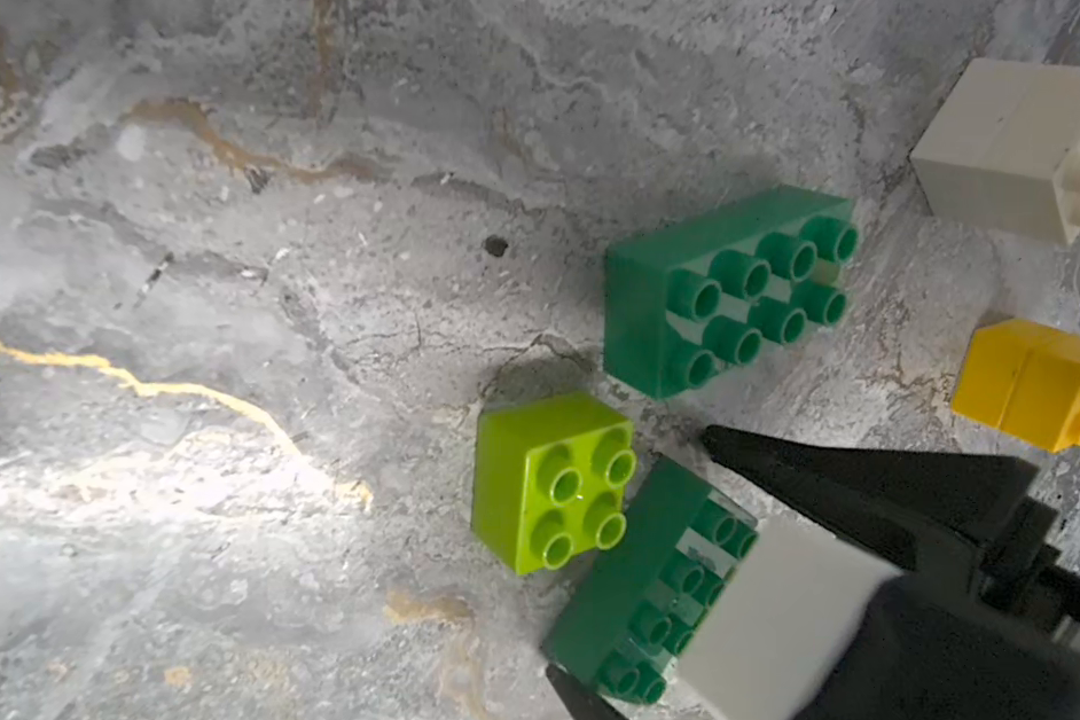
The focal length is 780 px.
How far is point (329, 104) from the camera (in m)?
0.131
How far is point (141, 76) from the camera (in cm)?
11.5
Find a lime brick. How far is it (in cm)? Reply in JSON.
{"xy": [556, 461], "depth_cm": 16.5}
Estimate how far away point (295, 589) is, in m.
0.168
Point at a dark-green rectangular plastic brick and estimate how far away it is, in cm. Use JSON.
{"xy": [633, 615], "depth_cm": 20.8}
